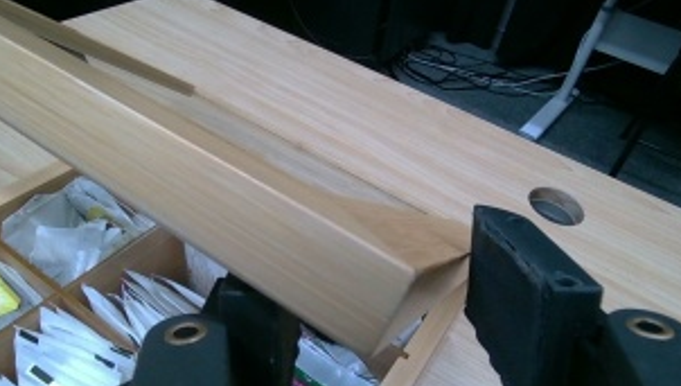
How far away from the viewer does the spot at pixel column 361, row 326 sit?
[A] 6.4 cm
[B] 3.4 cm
A

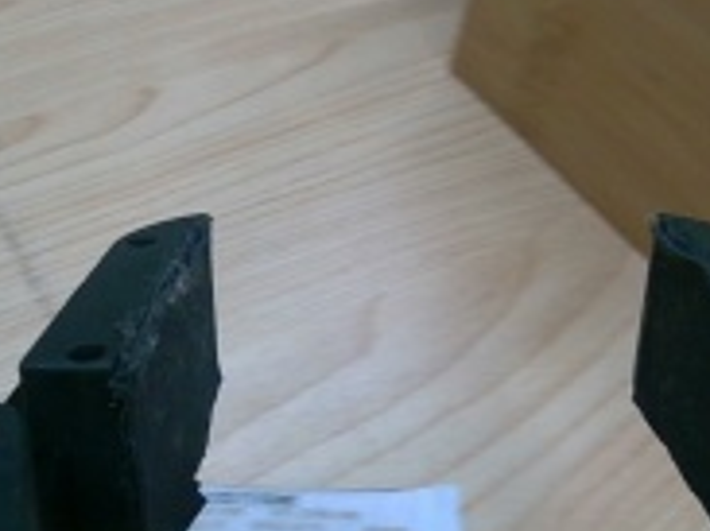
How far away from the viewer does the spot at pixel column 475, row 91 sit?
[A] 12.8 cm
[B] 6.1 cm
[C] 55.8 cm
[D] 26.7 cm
D

